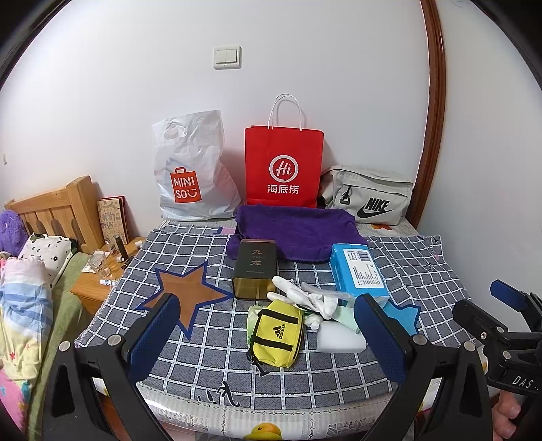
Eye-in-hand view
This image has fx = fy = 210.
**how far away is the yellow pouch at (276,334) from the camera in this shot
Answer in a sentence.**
The image puts the yellow pouch at (276,334) at a depth of 11.6 inches.

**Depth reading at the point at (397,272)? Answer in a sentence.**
In this image, the depth of the point at (397,272) is roughly 17.2 inches.

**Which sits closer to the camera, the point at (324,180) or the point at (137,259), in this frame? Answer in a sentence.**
From the camera's viewpoint, the closer of the point at (324,180) and the point at (137,259) is the point at (137,259).

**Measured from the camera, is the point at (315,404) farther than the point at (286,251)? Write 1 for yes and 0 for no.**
0

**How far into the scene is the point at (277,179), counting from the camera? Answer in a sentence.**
Relative to the camera, the point at (277,179) sits at a depth of 23.9 inches.

